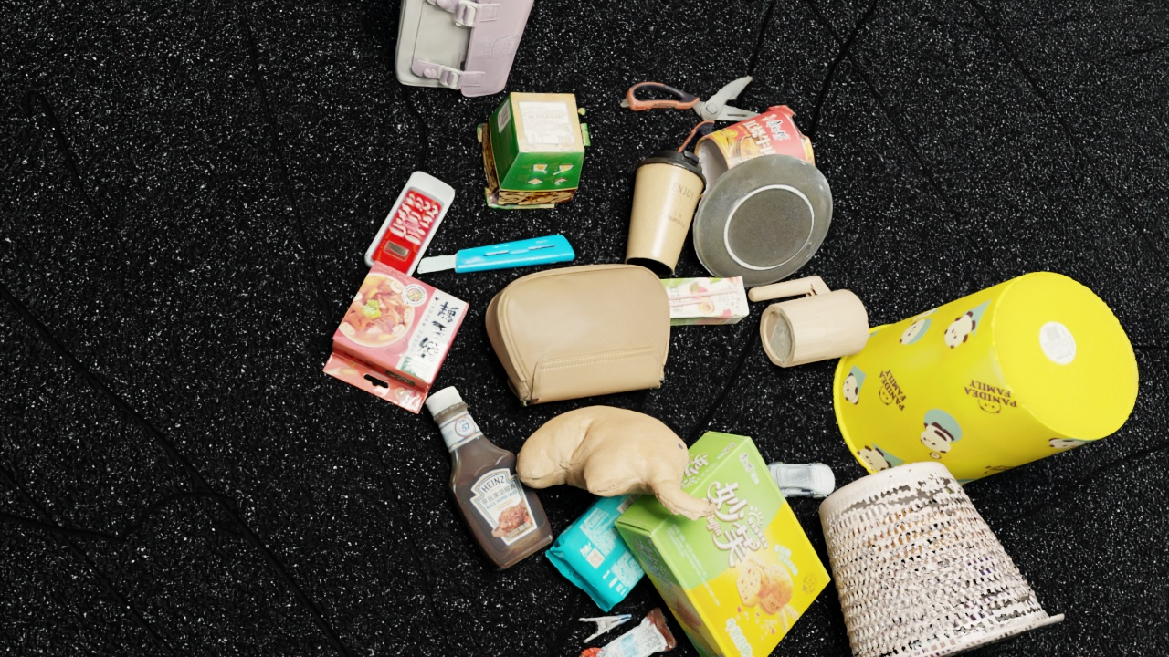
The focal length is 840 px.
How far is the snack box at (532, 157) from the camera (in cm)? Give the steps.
Edges: (532, 92), (532, 208)
Physical size ≈ 13.8 cm
Size in the image = 208 - 92 = 116 px
Distance = focal length × physical size / size in the image = 840 × 13.8 / 116 = 99.9 cm
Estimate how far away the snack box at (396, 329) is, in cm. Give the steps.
Edges: (418, 280), (366, 392)
Physical size ≈ 13.3 cm
Size in the image = √((418 - 366)² + (392 - 280)²) = 123 px
Distance = focal length × physical size / size in the image = 840 × 13.3 / 123 = 90.8 cm
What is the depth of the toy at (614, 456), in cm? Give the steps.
Edges: (516, 469), (714, 508)
Physical size ≈ 20.6 cm
Size in the image = √((714 - 516)² + (508 - 469)²) = 202 px
Distance = focal length × physical size / size in the image = 840 × 20.6 / 202 = 85.7 cm
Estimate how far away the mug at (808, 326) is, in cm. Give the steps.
Edges: (759, 329), (865, 308)
Physical size ≈ 13.6 cm
Size in the image = √((865 - 759)² + (329 - 308)²) = 108 px
Distance = focal length × physical size / size in the image = 840 × 13.6 / 108 = 105.8 cm
